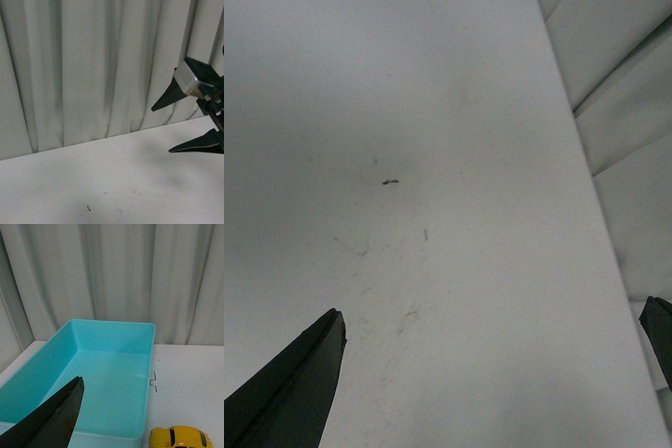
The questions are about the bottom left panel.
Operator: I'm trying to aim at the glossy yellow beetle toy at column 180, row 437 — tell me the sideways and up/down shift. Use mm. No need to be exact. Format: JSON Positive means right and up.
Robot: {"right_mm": 58, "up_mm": -218}
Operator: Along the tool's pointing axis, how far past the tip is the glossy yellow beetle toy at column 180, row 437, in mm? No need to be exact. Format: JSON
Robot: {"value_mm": 101}
